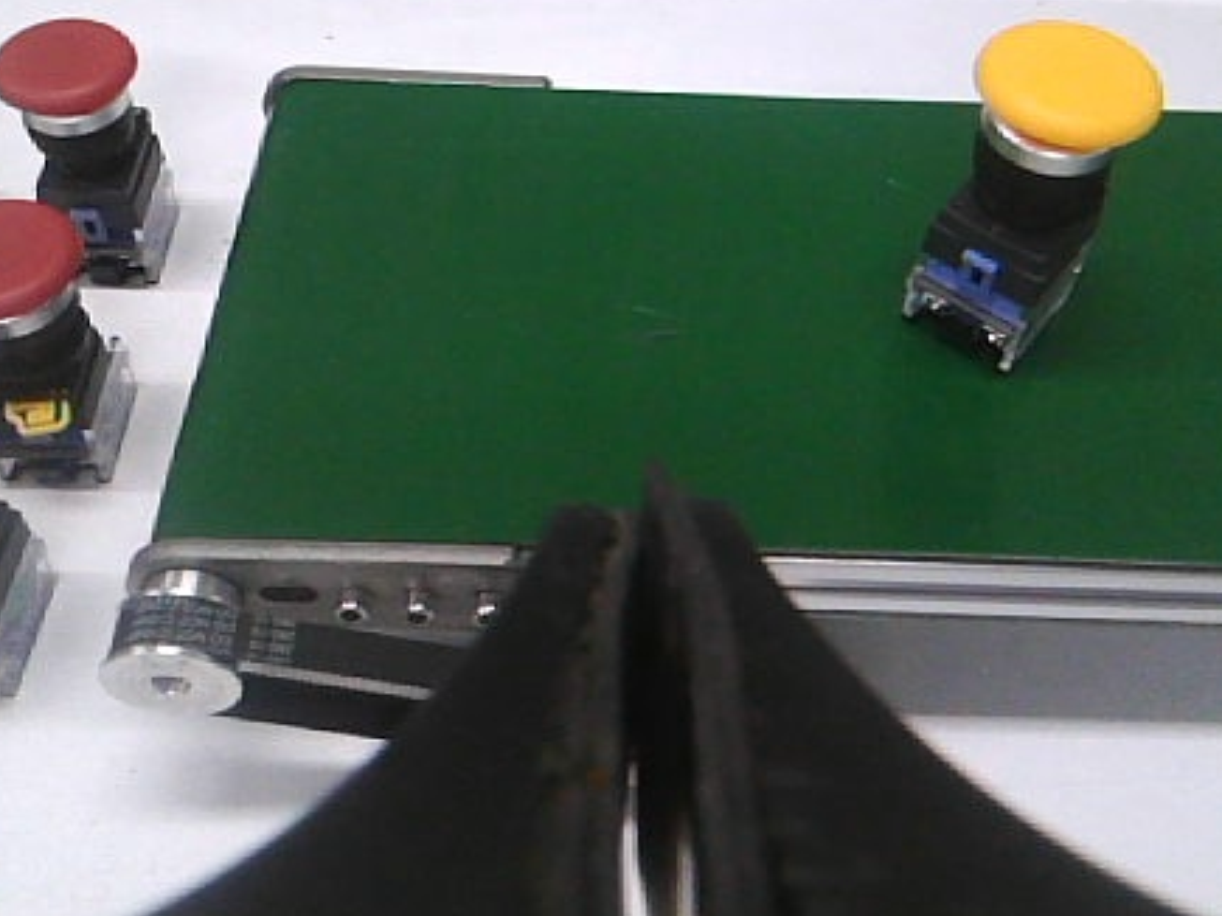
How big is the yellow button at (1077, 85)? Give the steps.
Real size ~ 3.6 cm
Opposite edges: (979, 85), (1161, 85)
Size in the image = 1161 - 979 = 182 px
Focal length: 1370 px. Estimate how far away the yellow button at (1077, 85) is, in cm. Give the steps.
Distance = focal length * real size / size in the image = 1370 * 3.6 / 182 = 27.1 cm
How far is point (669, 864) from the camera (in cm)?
10.3
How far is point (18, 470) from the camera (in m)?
0.37
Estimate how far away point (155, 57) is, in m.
0.49
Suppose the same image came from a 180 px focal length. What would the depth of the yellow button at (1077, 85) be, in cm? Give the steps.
Distance = focal length * real size / size in the image = 180 * 3.6 / 182 = 3.6 cm
